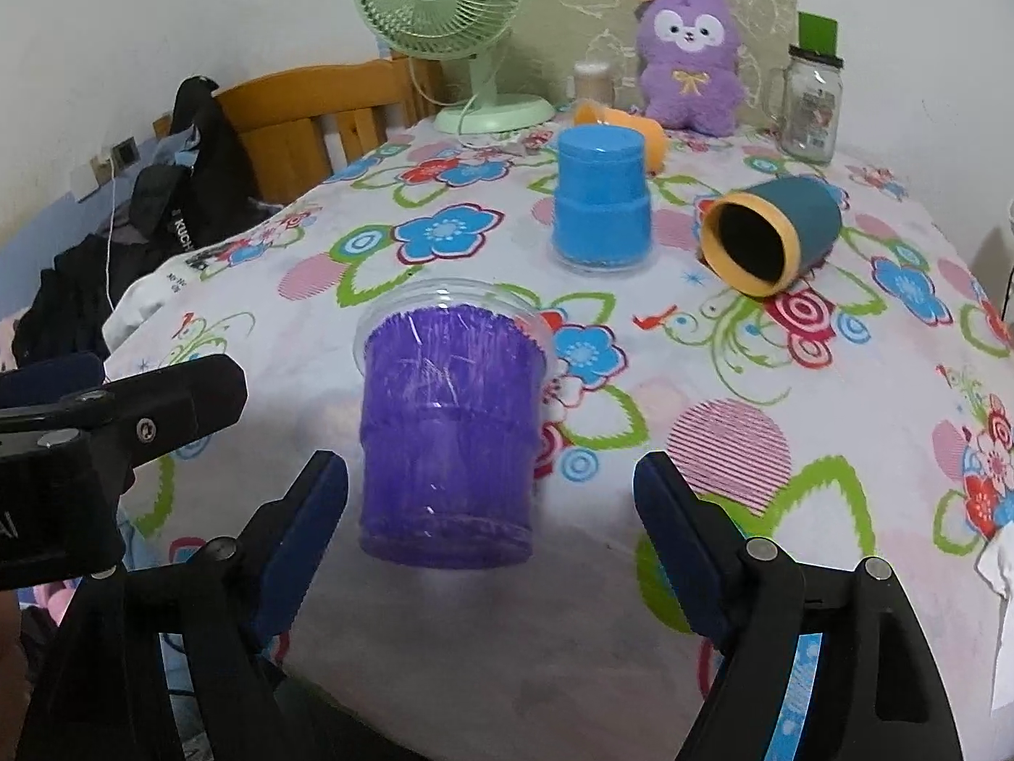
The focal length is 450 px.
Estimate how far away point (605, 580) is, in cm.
13.4
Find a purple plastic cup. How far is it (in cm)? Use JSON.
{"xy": [447, 432], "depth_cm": 12.2}
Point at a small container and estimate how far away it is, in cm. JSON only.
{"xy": [591, 80], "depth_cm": 54.2}
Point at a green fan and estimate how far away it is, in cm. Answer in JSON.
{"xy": [442, 11], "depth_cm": 40.6}
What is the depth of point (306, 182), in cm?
89.8
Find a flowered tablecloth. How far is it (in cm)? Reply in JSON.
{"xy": [747, 352], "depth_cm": 20.3}
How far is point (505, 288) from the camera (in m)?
0.27
